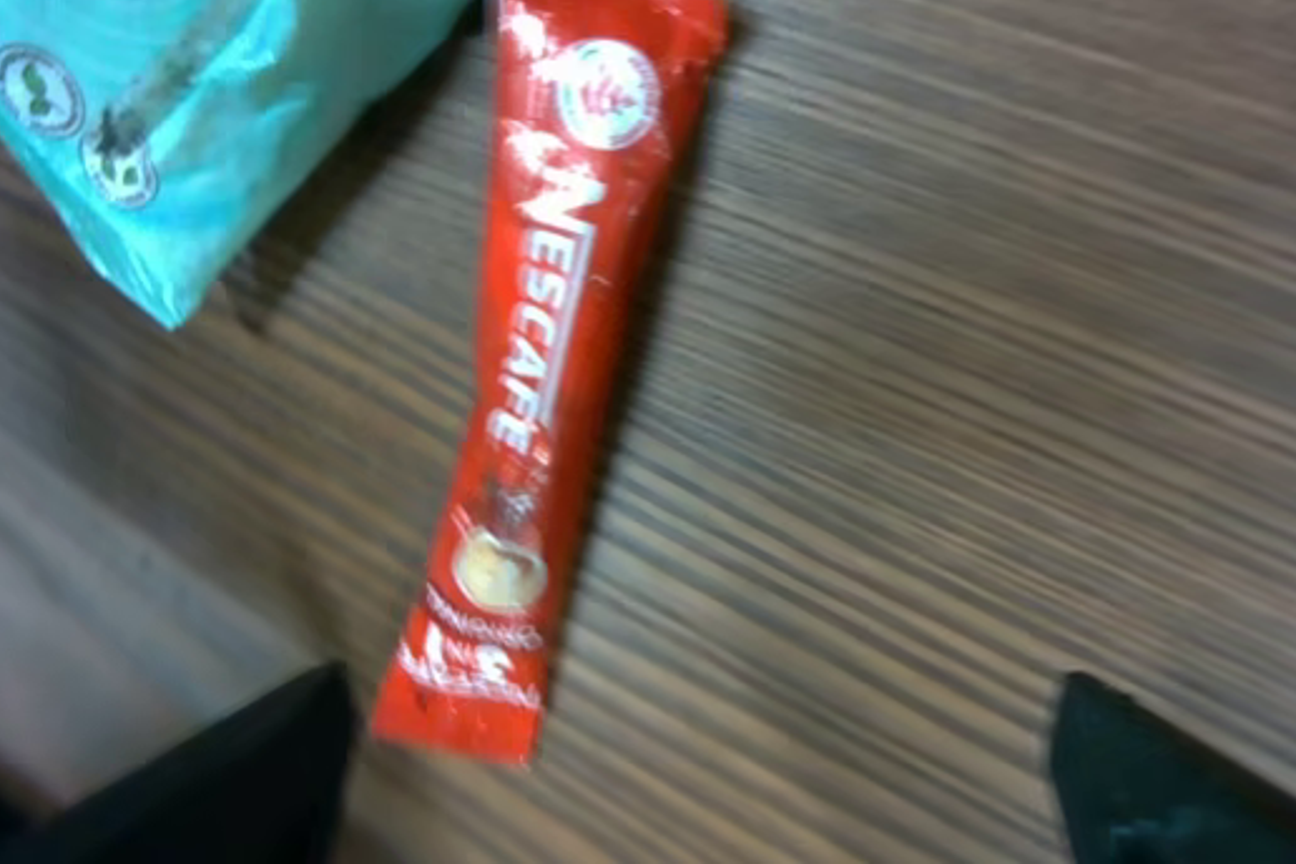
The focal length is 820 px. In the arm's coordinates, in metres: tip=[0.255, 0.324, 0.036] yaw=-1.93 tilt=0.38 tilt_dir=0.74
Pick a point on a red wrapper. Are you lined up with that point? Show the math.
Red wrapper: pixel (611, 23)
Where the gripper would land: (797, 543)
Error right in the picture ≈ -0.027 m
Error up in the picture ≈ 0.082 m
Picture right, in the arm's axes = (cos(yaw), sin(yaw)) = (cos(-1.93), sin(-1.93)) = (-0.352, -0.936)
Picture up, in the arm's axes = (-sin(yaw), cos(yaw)) = (0.936, -0.352)
Move = error right * picture right + error up * picture up = -0.027 * (-0.352, -0.936) + 0.082 * (0.936, -0.352) = (0.086, -0.004) m
Goal = tip + move = (0.255, 0.324) + (0.086, -0.004) = (0.341, 0.320) m
Length of the move = sqrt(0.086^2 + (-0.004)^2) = 0.086 m
Lined up (within 0.02 m)? 0.086 >= 0.02, so no
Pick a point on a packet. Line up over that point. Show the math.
Packet: pixel (169, 81)
Where the gripper would land: (797, 543)
Error right in the picture ≈ -0.099 m
Error up in the picture ≈ 0.075 m
Picture right, in the arm's axes = (cos(yaw), sin(yaw)) = (cos(-1.93), sin(-1.93)) = (-0.352, -0.936)
Picture up, in the arm's axes = (-sin(yaw), cos(yaw)) = (0.936, -0.352)
Move = error right * picture right + error up * picture up = -0.099 * (-0.352, -0.936) + 0.075 * (0.936, -0.352) = (0.105, 0.066) m
Goal = tip + move = (0.255, 0.324) + (0.105, 0.066) = (0.360, 0.390) m
Length of the move = sqrt(0.105^2 + 0.066^2) = 0.124 m
Lined up already (within 0.02 m)? 0.124 >= 0.02, so no
